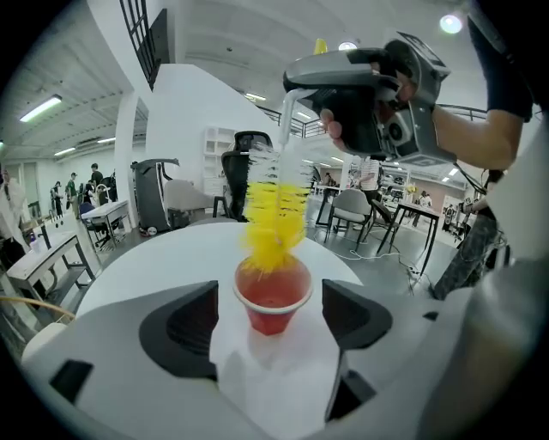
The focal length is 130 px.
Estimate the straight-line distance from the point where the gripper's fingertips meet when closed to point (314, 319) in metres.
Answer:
0.116

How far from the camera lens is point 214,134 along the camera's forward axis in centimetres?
243.9

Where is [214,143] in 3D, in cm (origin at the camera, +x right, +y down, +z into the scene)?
(-133.1, -169.8, 251.8)

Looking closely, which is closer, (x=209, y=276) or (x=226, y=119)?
(x=209, y=276)

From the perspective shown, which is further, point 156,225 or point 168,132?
point 168,132

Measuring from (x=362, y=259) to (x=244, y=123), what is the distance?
3.730 m

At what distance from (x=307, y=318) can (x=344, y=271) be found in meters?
0.130

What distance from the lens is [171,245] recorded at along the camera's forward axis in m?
0.279

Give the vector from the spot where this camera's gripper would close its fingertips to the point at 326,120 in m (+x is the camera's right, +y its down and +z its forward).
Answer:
(0.048, -0.160, 0.004)

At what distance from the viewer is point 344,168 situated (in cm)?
412.0

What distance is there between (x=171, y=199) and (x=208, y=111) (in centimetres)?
285.4

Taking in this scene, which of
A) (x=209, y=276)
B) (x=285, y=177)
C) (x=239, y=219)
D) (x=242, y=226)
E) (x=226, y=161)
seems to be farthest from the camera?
(x=239, y=219)

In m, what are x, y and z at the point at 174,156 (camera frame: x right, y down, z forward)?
(-2.194, -1.382, 2.272)

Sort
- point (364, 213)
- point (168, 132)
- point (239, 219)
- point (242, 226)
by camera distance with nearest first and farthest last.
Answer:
point (242, 226) < point (239, 219) < point (364, 213) < point (168, 132)

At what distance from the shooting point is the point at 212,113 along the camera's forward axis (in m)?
2.329

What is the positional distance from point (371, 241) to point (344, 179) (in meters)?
3.069

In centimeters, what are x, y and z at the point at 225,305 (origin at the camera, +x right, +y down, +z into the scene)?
(-7.6, 13.3, 17.2)

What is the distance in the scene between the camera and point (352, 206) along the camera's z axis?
1379 mm

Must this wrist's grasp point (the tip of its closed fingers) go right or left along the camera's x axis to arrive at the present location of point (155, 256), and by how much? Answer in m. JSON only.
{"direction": "left", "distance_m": 0.283}

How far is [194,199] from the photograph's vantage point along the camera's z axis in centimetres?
104.8

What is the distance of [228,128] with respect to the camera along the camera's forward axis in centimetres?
257.9

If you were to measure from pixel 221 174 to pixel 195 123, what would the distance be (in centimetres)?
136.9

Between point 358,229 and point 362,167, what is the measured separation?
1250mm

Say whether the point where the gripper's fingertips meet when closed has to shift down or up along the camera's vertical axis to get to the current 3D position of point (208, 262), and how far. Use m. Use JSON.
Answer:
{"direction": "down", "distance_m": 0.040}

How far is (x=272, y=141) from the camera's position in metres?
3.375

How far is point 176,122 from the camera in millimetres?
2036

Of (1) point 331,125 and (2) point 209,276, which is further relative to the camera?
(2) point 209,276
